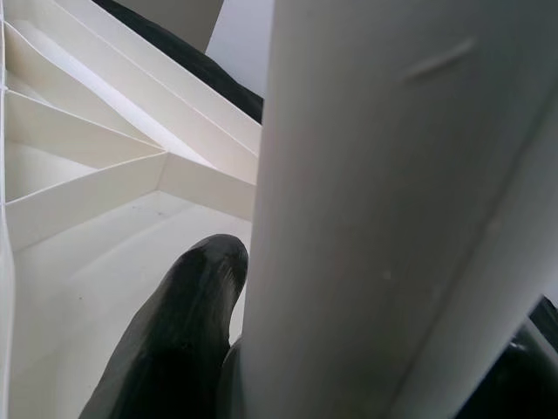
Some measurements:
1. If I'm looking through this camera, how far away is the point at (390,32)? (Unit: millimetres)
I'd say 41 millimetres.
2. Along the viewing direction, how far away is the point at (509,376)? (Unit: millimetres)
Depth: 60 millimetres.
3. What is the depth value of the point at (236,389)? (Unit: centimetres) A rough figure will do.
That's 6 centimetres.
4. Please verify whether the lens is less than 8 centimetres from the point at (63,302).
No.
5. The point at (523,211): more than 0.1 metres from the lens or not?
No.
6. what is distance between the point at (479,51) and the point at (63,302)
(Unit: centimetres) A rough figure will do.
That's roughly 19 centimetres.
